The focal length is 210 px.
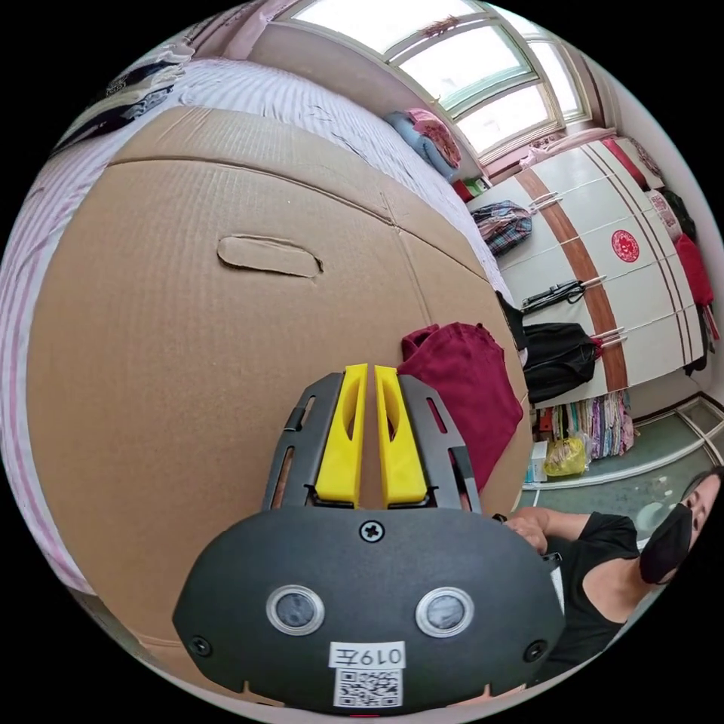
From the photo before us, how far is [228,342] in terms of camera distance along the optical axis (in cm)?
22.2

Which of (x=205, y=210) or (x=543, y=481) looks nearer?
(x=205, y=210)

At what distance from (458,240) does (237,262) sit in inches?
50.64

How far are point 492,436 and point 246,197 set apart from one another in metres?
0.886

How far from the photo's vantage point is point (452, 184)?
3049mm

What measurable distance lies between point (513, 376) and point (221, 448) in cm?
123.2

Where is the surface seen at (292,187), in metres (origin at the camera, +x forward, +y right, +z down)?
(0.347, -0.164, -0.394)

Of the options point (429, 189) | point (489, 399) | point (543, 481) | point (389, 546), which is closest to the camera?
point (389, 546)

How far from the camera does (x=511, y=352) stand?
42.31 inches

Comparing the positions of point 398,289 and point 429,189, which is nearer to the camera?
point 398,289

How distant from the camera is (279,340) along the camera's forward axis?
0.882 feet

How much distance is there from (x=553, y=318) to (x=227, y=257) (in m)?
4.053

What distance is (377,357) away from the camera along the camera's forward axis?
38.3 centimetres

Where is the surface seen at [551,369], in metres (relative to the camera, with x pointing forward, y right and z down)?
(2.459, 2.756, 0.030)

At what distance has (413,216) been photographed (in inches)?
28.77

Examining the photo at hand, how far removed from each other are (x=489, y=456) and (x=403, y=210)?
36.17 inches

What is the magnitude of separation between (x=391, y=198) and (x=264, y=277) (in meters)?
0.680

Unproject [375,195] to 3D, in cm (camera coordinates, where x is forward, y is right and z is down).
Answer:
(57.7, 2.9, -57.8)

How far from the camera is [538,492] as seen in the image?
2.425 meters

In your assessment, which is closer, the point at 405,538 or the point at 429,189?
the point at 405,538

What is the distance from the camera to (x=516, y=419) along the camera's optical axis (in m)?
0.780

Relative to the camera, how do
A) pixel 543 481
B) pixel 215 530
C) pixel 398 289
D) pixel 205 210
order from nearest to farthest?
1. pixel 215 530
2. pixel 205 210
3. pixel 398 289
4. pixel 543 481

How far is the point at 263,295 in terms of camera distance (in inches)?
10.51
